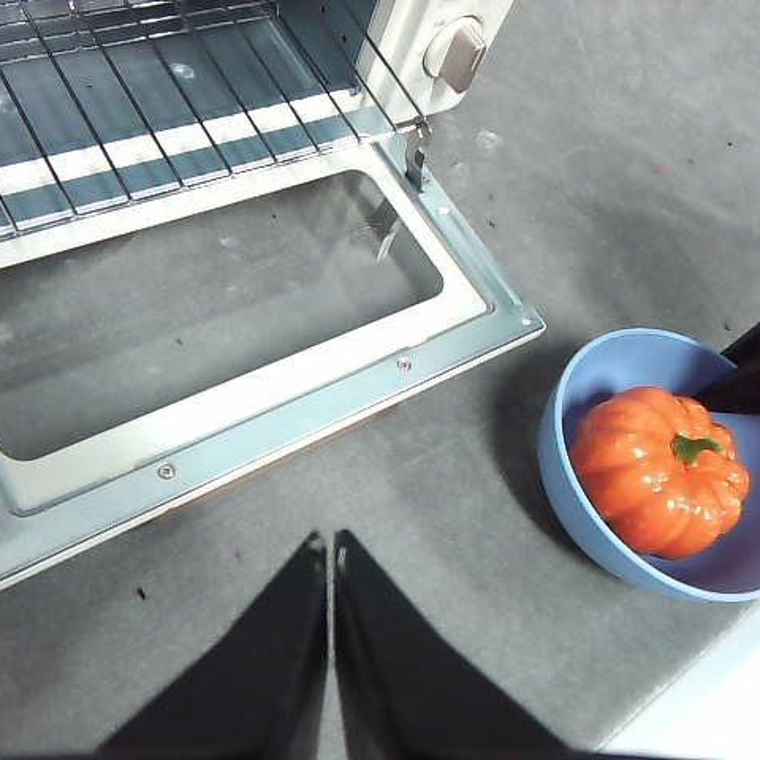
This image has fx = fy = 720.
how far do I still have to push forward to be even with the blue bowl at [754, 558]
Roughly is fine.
19cm
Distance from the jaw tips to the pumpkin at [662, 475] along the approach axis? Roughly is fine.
19cm
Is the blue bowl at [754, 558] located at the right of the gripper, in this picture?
yes
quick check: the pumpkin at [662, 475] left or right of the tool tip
right
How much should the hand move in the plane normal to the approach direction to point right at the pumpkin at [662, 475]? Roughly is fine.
right: 15cm, then down: 8cm
